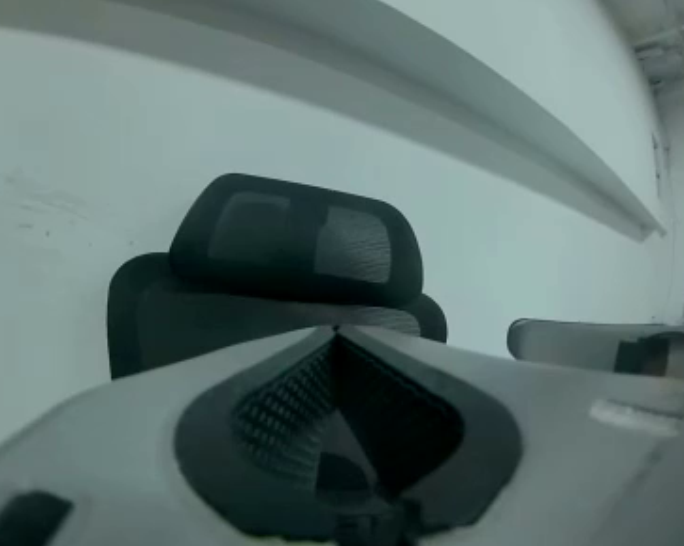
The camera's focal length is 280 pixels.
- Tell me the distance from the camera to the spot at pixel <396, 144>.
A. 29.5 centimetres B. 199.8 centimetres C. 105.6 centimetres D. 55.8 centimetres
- D
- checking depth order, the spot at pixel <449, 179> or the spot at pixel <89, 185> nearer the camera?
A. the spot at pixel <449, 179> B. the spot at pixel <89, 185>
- B
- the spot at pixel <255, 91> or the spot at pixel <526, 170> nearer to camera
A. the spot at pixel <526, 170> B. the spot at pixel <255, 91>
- B
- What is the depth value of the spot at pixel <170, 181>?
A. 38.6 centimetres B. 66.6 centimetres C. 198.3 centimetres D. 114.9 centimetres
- A
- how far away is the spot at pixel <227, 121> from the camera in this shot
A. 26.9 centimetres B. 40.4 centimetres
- B
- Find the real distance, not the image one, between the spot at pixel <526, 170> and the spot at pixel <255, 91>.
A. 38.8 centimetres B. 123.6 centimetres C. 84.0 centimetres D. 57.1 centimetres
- C
